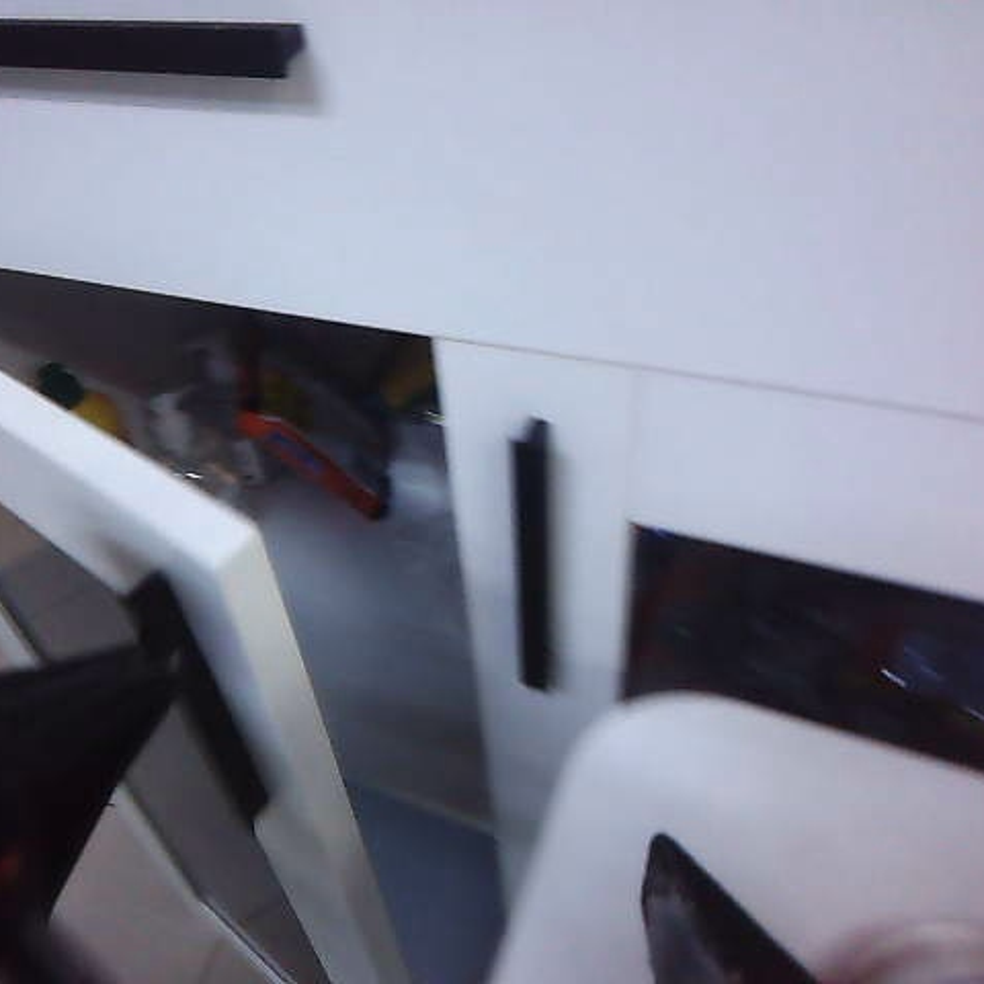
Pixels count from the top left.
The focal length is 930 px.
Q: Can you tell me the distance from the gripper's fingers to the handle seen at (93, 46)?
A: 25.8 centimeters
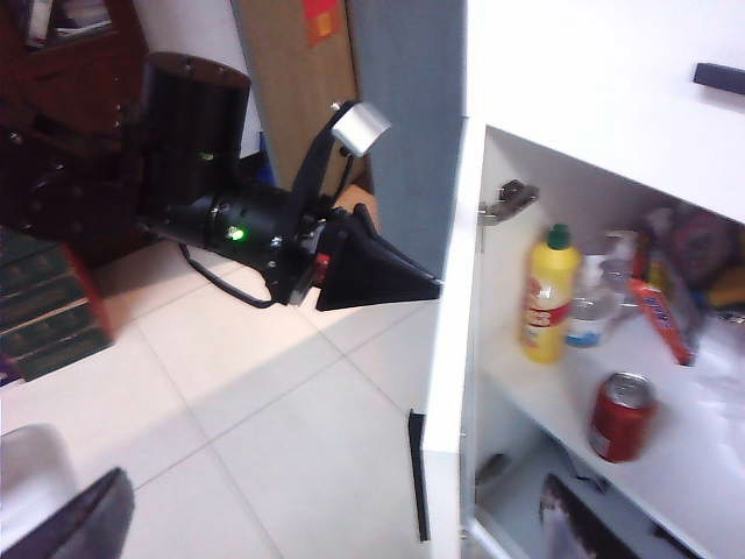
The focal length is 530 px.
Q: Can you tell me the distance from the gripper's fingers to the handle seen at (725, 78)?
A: 36.3 centimeters
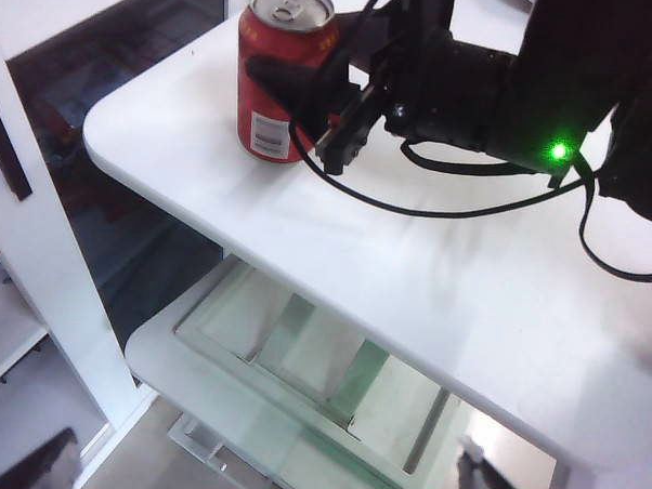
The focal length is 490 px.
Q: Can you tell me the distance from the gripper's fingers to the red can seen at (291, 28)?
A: 26.4 centimeters
